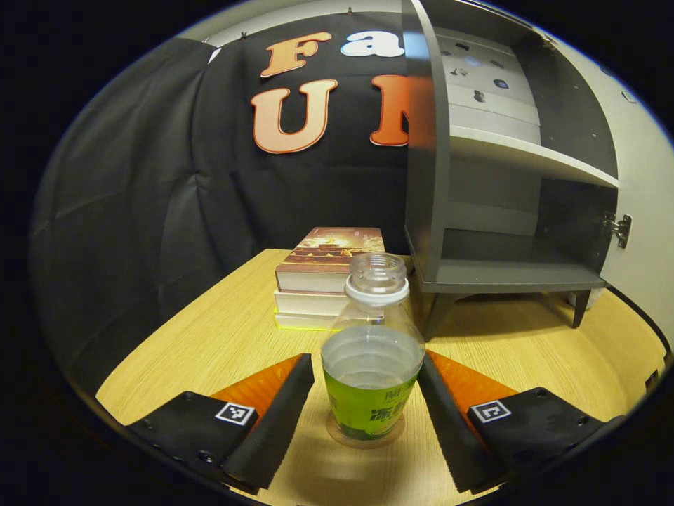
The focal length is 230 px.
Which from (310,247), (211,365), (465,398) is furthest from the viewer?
(310,247)

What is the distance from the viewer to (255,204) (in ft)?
2.386

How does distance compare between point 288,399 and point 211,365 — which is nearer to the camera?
point 288,399

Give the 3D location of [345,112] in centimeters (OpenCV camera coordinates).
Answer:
(1.2, -49.4, 57.2)

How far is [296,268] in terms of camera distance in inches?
12.59

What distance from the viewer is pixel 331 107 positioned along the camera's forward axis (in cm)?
57.2

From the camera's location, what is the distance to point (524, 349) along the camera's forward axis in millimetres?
230

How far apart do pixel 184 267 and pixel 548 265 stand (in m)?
1.043

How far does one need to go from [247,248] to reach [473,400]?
86.5 centimetres

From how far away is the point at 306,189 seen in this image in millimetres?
682

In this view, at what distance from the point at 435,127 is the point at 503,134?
1.372ft

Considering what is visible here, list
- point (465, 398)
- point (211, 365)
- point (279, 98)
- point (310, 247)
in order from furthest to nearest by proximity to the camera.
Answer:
point (279, 98) → point (310, 247) → point (211, 365) → point (465, 398)

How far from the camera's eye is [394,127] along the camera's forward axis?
557mm

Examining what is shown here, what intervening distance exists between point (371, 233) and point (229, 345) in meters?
0.366

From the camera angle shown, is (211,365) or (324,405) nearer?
(324,405)

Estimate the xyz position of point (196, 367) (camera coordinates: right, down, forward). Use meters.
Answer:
(-0.215, 0.187, 0.244)

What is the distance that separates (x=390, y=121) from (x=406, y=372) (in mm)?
702

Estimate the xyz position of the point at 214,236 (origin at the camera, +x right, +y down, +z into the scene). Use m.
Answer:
(-0.502, -0.077, 0.818)

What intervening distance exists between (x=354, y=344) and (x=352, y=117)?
70.5 centimetres

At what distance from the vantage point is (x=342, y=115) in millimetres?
577

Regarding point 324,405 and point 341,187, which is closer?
point 324,405

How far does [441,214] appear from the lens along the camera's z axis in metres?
0.209

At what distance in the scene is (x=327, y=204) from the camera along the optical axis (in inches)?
27.14
